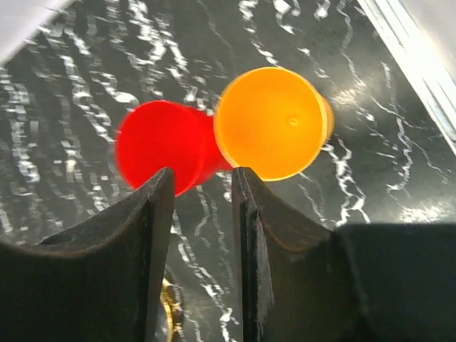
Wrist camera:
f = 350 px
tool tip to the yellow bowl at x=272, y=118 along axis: 4 in
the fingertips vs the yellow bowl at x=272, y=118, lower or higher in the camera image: lower
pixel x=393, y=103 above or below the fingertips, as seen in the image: above
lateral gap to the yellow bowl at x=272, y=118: right by 2 in
